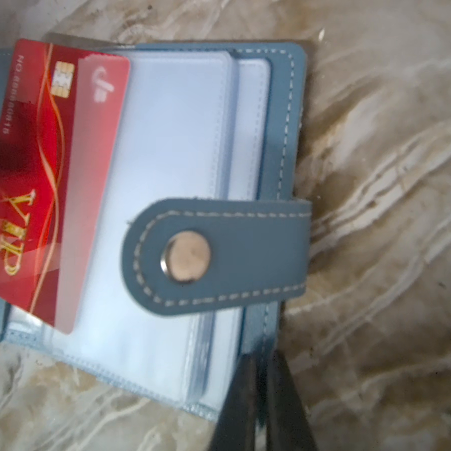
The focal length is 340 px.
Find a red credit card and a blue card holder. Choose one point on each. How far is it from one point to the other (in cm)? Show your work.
Red credit card: at (62, 107), depth ≈ 11.4 cm
Blue card holder: at (257, 233), depth ≈ 7.5 cm
Difference in the image plane ≈ 7.4 cm
Depth difference = 11.4 - 7.5 = 3.9 cm
Total distance = √(difference in the image plane² + depth difference²) = √(7.4² + 3.9²) = 8.4 cm
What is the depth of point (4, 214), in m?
0.121
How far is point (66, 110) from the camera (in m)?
0.113
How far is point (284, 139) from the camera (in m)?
0.094
